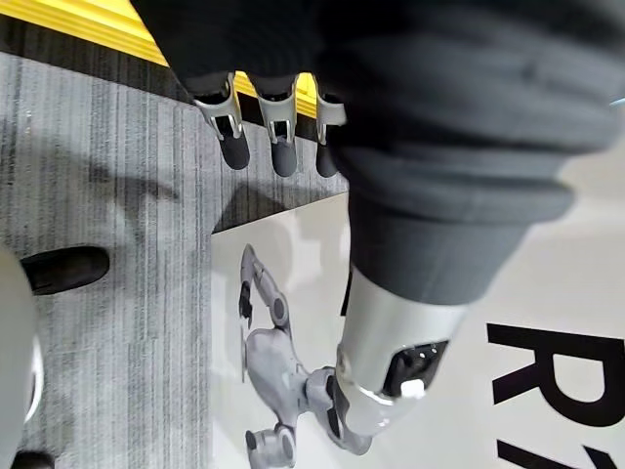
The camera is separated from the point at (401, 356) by 74 mm.
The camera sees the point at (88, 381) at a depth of 486 mm.
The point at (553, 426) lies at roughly 162 mm from the camera.
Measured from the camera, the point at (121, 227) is 528 mm away.
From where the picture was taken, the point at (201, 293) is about 593 mm away.
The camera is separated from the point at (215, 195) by 634 mm.
